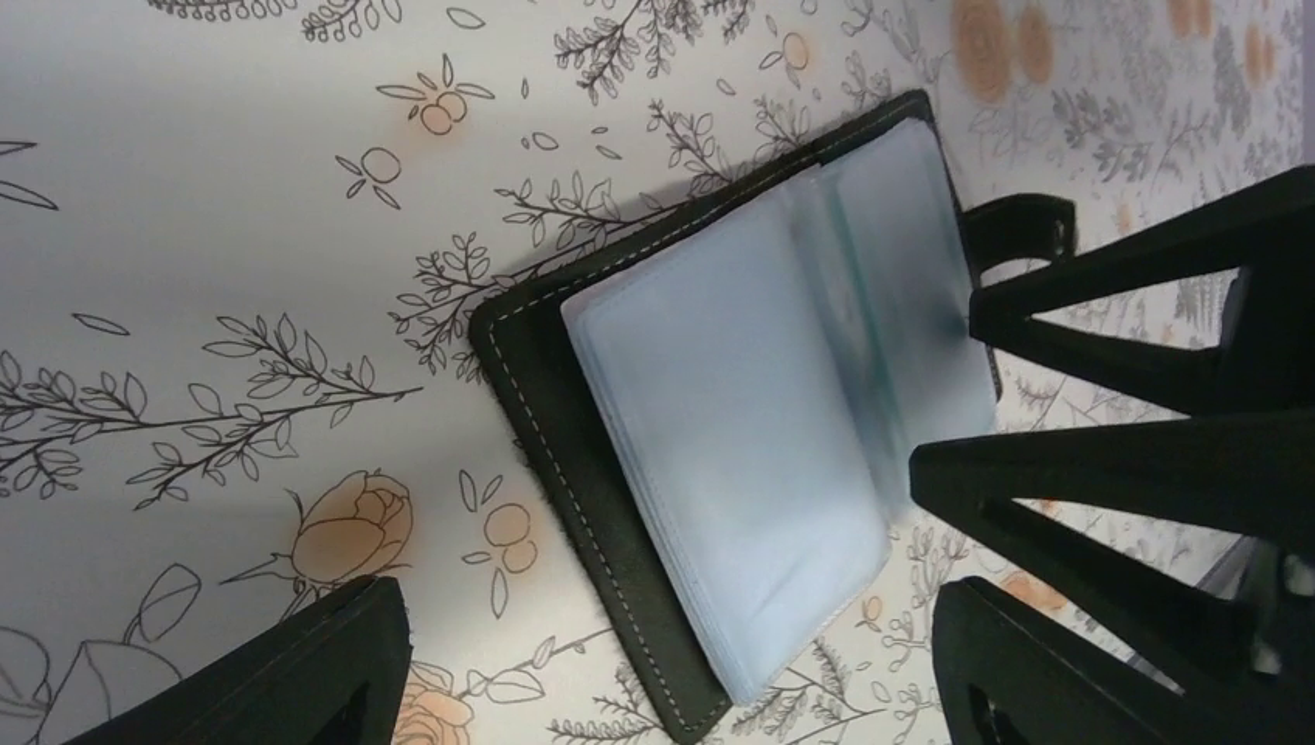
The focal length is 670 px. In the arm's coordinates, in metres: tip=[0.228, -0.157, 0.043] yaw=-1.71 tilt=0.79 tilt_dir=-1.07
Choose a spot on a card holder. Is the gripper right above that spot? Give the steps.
Card holder: at (532, 363)
Spot straight below the gripper: (544, 555)
Offset right in the image ≈ -0.003 m
Offset up in the image ≈ 0.036 m
Image right, in the arm's axes = (cos(yaw), sin(yaw)) = (cos(-1.71), sin(-1.71)) = (-0.139, -0.990)
Image up, in the arm's axes = (-sin(yaw), cos(yaw)) = (0.990, -0.139)
Move = offset right × image right + offset up × image up = -0.003 × (-0.139, -0.990) + 0.036 × (0.990, -0.139) = (0.036, -0.002) m
New position = tip + move = (0.228, -0.157) + (0.036, -0.002) = (0.264, -0.159) m
Distance to move = √(0.036² + (-0.002)²) = 0.036 m
Lined up (within 0.02 m)? 0.036 ≥ 0.02, so no
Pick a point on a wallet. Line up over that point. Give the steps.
Wallet: at (732, 363)
Spot straight below the gripper: (544, 555)
Offset right in the image ≈ 0.036 m
Offset up in the image ≈ 0.035 m
Image right, in the arm's axes = (cos(yaw), sin(yaw)) = (cos(-1.71), sin(-1.71)) = (-0.139, -0.990)
Image up, in the arm's axes = (-sin(yaw), cos(yaw)) = (0.990, -0.139)
Move = offset right × image right + offset up × image up = 0.036 × (-0.139, -0.990) + 0.035 × (0.990, -0.139) = (0.030, -0.041) m
New position = tip + move = (0.228, -0.157) + (0.030, -0.041) = (0.258, -0.198) m
Distance to move = √(0.030² + (-0.041)²) = 0.051 m
Lined up before the move (within 0.02 m)? 0.051 ≥ 0.02, so no
